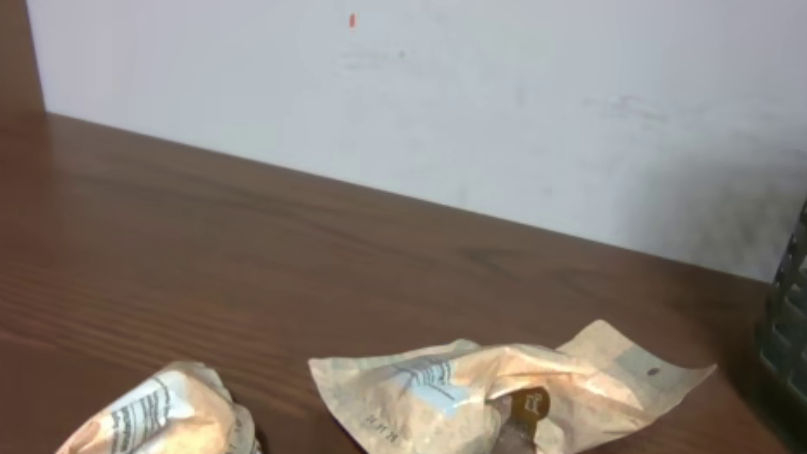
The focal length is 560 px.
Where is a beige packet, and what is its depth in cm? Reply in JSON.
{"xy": [425, 403], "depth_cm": 28.3}
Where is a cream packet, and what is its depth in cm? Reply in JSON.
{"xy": [176, 420], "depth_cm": 23.8}
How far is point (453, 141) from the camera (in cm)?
59.0
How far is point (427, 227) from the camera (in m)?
0.57
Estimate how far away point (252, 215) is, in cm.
52.2
